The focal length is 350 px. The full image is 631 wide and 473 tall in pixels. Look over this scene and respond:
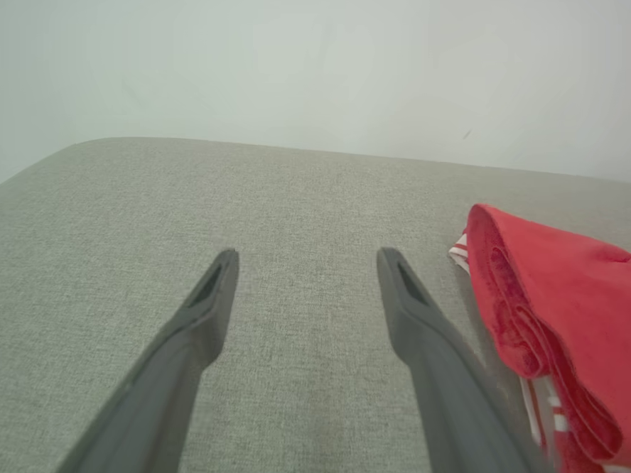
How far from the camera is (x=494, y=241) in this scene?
233 mm

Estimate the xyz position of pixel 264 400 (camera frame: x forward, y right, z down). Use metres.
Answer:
(0.175, -0.026, 0.086)

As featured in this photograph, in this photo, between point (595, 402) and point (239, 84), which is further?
point (239, 84)

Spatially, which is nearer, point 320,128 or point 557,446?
point 557,446

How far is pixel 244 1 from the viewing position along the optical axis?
53.1 cm

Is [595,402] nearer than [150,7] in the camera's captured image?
Yes

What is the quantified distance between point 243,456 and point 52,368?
0.12 metres

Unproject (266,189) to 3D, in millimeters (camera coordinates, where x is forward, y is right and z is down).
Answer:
(340, -48, -46)

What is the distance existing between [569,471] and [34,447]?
0.802 ft

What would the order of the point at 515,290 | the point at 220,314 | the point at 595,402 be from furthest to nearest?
the point at 515,290 → the point at 595,402 → the point at 220,314

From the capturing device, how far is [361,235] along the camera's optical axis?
28.4 centimetres

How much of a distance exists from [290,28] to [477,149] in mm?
393

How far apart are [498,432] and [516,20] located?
67.3cm

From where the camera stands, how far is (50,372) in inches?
6.89

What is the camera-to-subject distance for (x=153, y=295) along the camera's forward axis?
8.66 inches

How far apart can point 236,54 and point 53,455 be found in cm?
58.3

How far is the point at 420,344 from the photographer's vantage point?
7.8 centimetres

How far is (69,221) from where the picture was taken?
0.28m

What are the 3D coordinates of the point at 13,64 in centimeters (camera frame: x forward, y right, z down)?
(56.6, -52.1, -29.9)

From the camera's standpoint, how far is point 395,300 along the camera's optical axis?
0.09 meters

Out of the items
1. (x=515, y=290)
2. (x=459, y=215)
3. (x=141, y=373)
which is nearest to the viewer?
(x=141, y=373)

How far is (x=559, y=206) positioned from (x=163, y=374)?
427 millimetres

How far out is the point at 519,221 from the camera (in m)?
0.25
